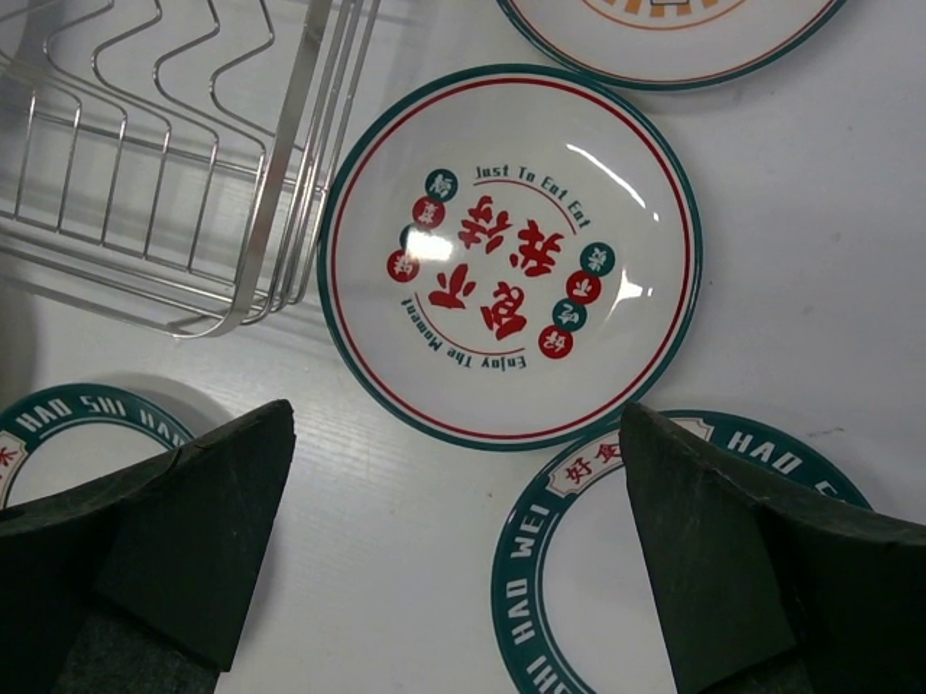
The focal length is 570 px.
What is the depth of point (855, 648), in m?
0.060
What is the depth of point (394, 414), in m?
0.308
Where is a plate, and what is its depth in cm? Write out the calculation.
Position in the image: (510, 256)
Endpoints: (510, 65), (510, 448)
Span in the image = 448 - 65 = 383 px
Actual span ≈ 20.1 cm
Depth = focal length · actual span / span in the image = 570 · 20.1 / 383 = 29.9 cm
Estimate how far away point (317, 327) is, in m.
0.335
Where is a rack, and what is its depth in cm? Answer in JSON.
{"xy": [171, 129], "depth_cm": 34.4}
